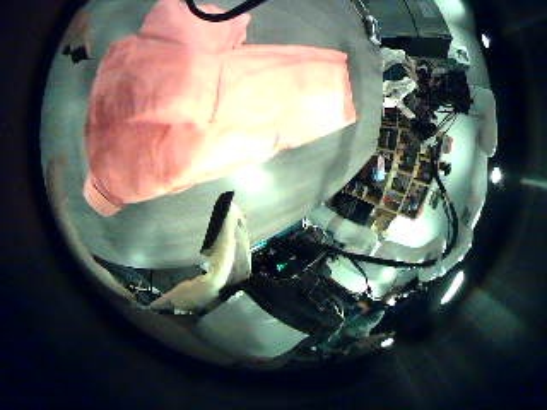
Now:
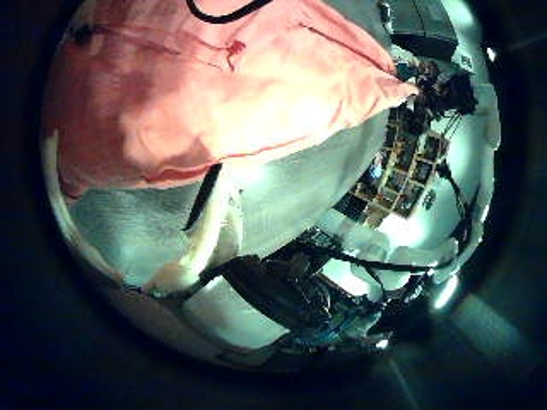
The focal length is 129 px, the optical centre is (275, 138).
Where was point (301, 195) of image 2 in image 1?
[287, 191]
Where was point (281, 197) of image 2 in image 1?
[271, 190]
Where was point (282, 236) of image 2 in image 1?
[276, 222]
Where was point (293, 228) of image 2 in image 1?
[284, 216]
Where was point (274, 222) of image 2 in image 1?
[268, 209]
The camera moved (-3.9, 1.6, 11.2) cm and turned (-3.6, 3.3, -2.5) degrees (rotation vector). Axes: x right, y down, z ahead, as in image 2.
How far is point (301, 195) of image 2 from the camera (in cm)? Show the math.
In image 1: (287, 191)
Lens distortion: small
Corrected for the turn = (287, 191) rotated by (3.6, -3.3, 2.5) degrees = (277, 182)
Shift in x = 277 - 301 = -24 px
Pixels from centre = 277 - 275 = 2 px
Depth = (focal length × move right - pixels from centre × move ahead) / shift = (129 × (-3.9) - 2 × 11.2) / (-24) = (-503.1 - 22.4) / (-24) = -525.5 / (-24) = 21.9 cm
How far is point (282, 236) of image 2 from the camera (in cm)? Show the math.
In image 1: (276, 222)
Lens distortion: too large to triangulate
Depth ≈ 21.8 cm
